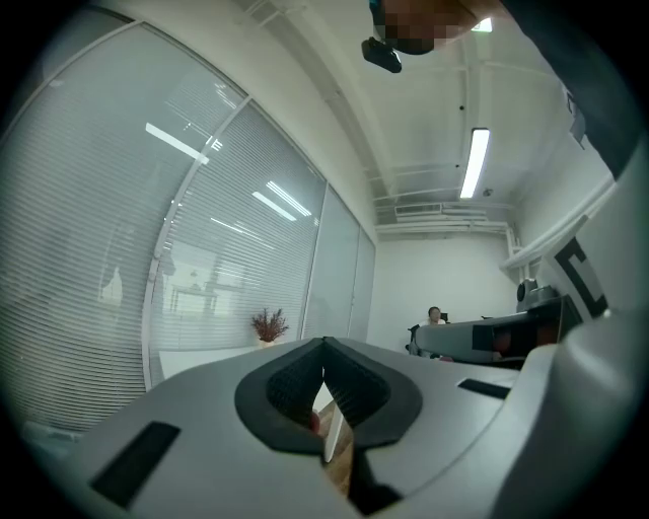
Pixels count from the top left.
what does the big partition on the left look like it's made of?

It looks like glass panels with slatted blinds and thin light-coloured frames.

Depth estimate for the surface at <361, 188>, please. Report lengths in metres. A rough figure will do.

Approx. 2.5 m

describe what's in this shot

Fisheye view of a white-walled office with a grey and black gripper in front, glass partitions with blinds on the left, a person leaning in at the top and another person by a desk at the back.

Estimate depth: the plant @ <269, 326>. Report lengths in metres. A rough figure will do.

Approx. 0.8 m

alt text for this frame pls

Wide-angle gripper camera view of a bright office with blind-covered glass panels and people in the room.

